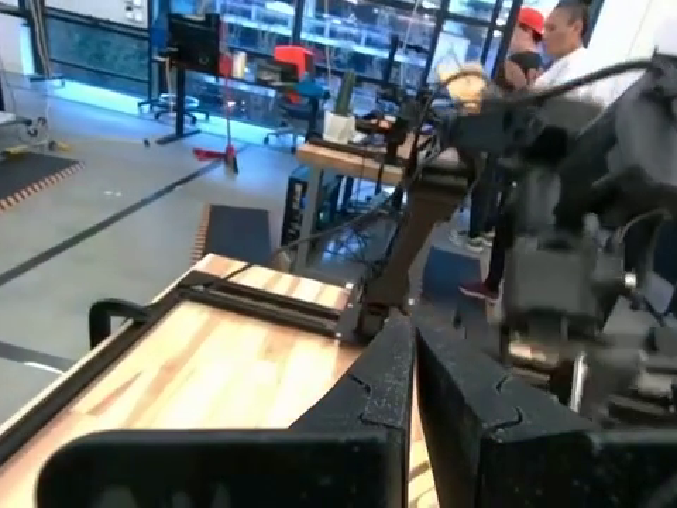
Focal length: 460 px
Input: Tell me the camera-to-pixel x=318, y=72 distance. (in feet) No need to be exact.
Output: 15
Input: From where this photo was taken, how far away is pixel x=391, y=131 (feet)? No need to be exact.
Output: 7
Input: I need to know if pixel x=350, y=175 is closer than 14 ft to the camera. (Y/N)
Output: Y
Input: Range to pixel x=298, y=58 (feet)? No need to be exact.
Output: 15
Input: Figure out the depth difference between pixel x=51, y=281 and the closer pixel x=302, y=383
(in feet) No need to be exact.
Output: 5
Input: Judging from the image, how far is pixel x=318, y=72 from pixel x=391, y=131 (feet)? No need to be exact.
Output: 9
